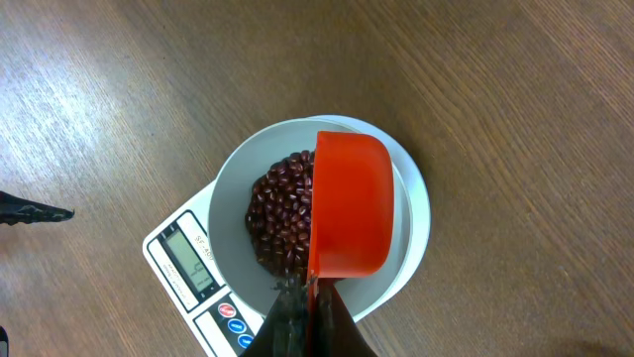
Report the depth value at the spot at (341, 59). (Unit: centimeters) It's 27.8 centimeters away.
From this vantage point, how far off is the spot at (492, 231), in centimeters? About 25.1 centimeters from the camera.
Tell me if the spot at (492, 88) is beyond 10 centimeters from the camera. yes
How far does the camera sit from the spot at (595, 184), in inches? Depth: 9.6 inches.
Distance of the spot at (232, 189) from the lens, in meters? Estimated at 0.210 meters.
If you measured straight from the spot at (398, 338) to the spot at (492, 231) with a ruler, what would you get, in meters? It comes to 0.113 meters.
